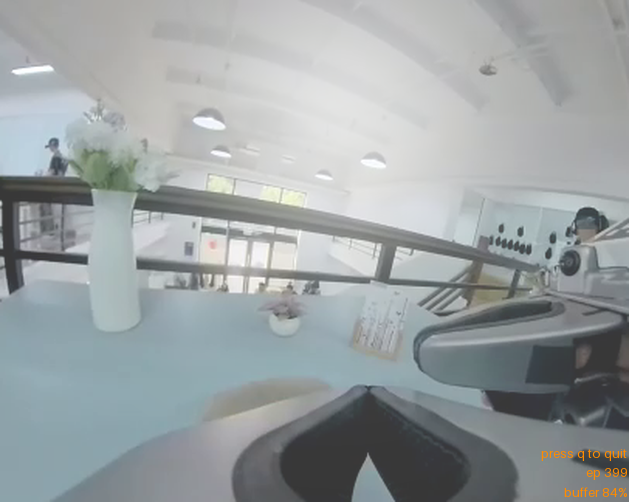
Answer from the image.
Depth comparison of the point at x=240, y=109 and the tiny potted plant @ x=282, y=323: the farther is the point at x=240, y=109.
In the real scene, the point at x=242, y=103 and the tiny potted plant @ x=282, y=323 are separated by 18 ft, point to point.
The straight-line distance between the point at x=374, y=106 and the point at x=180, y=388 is 17 ft.
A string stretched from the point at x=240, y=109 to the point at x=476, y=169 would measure 17 ft.
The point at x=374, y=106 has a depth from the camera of 14 ft.
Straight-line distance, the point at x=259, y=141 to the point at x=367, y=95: 10 ft.
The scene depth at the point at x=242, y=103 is 15 ft.
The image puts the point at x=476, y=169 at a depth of 12 ft.
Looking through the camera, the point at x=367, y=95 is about 13 ft away.
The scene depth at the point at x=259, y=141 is 20 ft.
